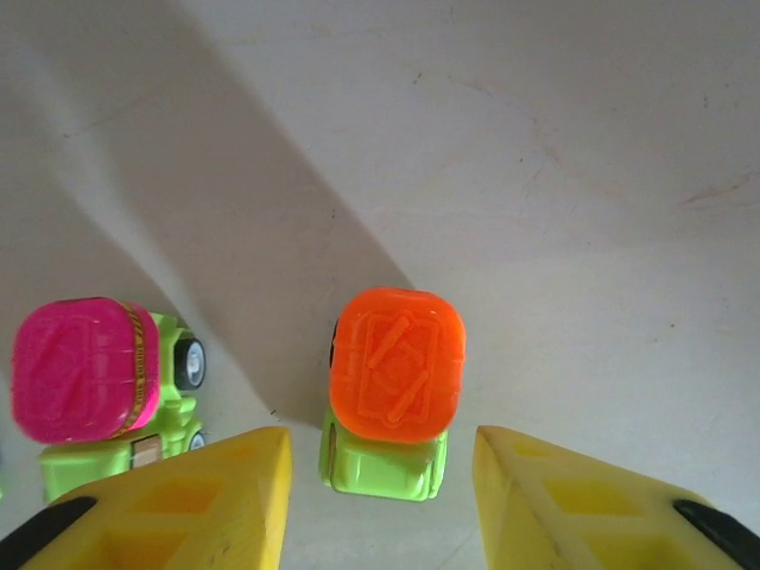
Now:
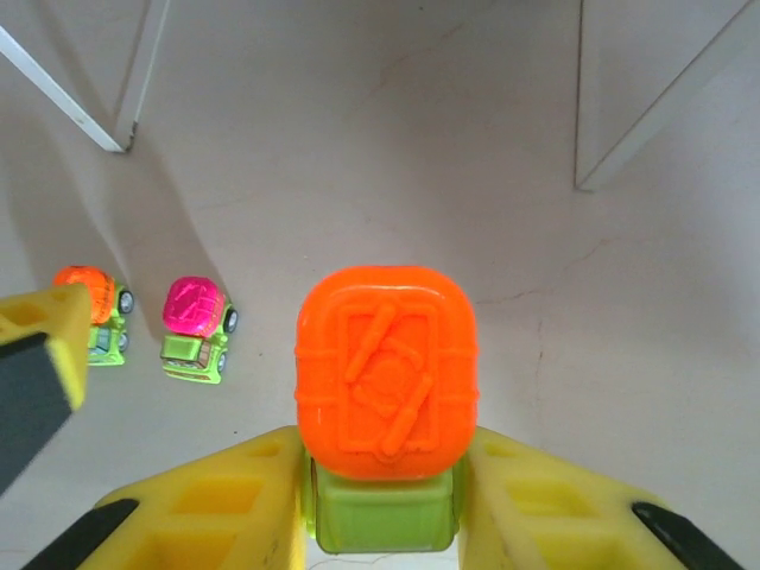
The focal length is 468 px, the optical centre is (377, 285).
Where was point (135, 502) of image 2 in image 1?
on the gripper
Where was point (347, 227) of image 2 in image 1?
[379, 104]
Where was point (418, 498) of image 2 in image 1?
moved
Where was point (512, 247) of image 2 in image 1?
[738, 63]
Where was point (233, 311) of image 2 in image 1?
[189, 344]
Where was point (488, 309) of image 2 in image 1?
[716, 208]
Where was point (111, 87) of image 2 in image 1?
out of view
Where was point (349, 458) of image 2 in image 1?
moved
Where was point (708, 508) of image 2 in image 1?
out of view
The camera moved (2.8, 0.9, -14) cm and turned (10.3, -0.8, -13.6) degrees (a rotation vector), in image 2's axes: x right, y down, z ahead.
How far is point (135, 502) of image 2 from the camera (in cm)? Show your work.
Match in image 1: it moves with the camera, so can't triangulate
Depth by eye ≈ 6.3 cm
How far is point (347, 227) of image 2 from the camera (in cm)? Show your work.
Match in image 1: (379, 104)
Lens distortion: small
With the camera's turn undone = (379, 104) rotated by (-10.3, 0.8, 13.6) degrees = (416, 200)
Parallax in x = 416 - 347 = 69 px
Pixels from centre = 416 - 377 = 39 px
Depth = (focal length × move right - pixels from centre × move ahead) / parallax = (468 × 2.8 - 39 × (-14)) / 69 = (1310.4 - (-546)) / 69 = 1856.4 / 69 = 26.9 cm
